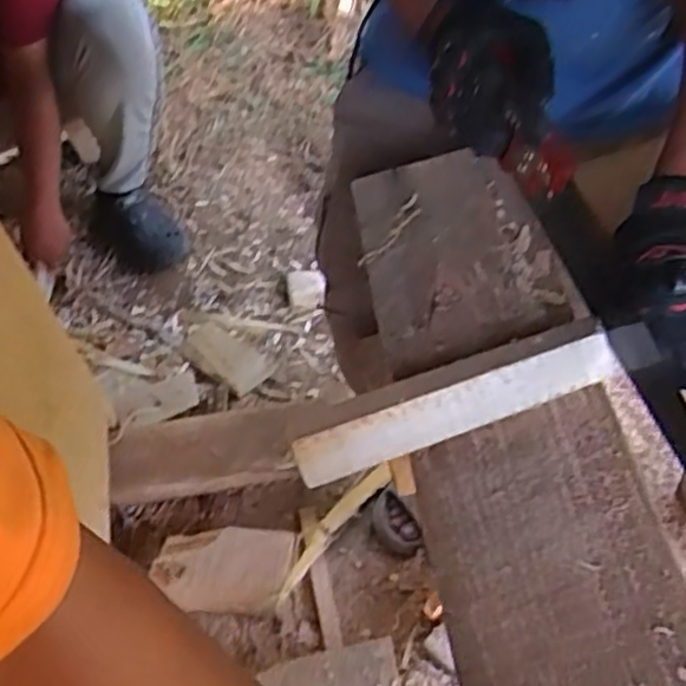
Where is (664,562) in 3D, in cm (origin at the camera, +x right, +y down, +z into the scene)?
(21.1, 14.5, 52.7)

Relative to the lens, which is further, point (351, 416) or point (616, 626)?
point (351, 416)

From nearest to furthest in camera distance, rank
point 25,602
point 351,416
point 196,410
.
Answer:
point 25,602
point 351,416
point 196,410

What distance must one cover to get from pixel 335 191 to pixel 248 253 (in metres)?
0.842

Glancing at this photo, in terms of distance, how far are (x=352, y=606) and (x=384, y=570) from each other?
3.10 inches

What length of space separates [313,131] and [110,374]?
0.835 metres

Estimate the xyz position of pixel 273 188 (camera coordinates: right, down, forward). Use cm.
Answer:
(-16.0, -35.6, 183.7)

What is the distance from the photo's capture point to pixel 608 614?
0.512m

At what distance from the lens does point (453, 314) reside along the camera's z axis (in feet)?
2.187

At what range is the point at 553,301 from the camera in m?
0.666

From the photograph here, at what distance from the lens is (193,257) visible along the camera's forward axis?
172.1cm

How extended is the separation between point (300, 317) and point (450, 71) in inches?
40.51

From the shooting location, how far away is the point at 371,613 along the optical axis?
1.231 meters

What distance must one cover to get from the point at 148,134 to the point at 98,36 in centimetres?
20.7

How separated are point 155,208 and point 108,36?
43.7cm

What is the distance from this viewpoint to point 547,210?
0.628 meters

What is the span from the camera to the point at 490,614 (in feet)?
1.697

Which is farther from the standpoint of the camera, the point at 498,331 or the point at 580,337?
the point at 498,331

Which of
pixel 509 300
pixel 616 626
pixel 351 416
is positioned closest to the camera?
pixel 616 626

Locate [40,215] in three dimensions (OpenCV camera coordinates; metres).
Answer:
(-0.602, -0.254, 1.591)

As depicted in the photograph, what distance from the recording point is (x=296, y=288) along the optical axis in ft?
5.522

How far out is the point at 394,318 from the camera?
0.662 m

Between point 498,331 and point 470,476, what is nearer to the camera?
point 470,476
